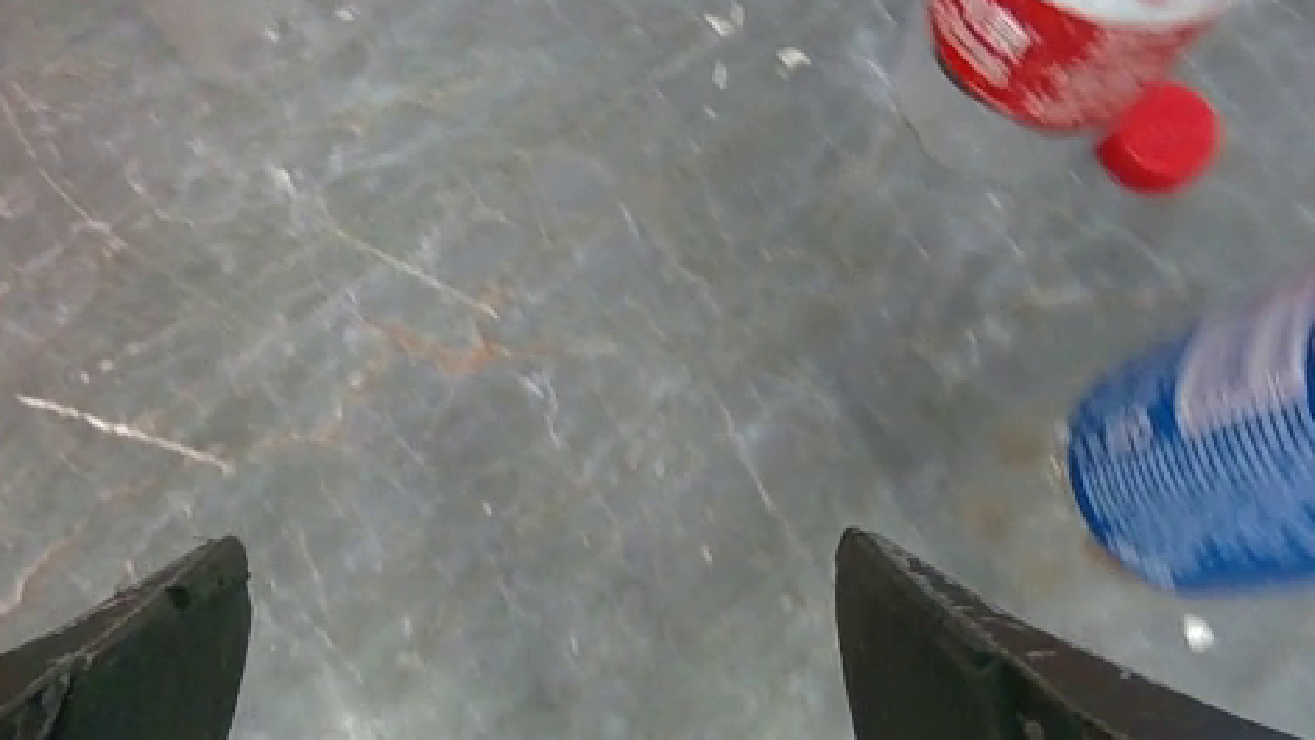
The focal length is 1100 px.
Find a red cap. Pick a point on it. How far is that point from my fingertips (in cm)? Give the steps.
Where the fingertips would meet: pixel (540, 575), depth ≈ 14.9 cm
Red cap: pixel (1162, 146), depth ≈ 31.7 cm
Forward = object depth − fingertip depth = 31.7 − 14.9 = 16.8 cm
Right of the fingertips ≈ 17.9 cm
Down from the fingertips ≈ -10.3 cm
Distance = √(forward² + right² + down²) = √(16.8² + 17.9² + (-10.3)²) = 26.6 cm
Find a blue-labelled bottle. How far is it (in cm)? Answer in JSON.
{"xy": [1254, 453], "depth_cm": 19.0}
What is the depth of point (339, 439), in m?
0.318
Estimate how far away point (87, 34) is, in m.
0.347
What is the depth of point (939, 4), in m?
0.278
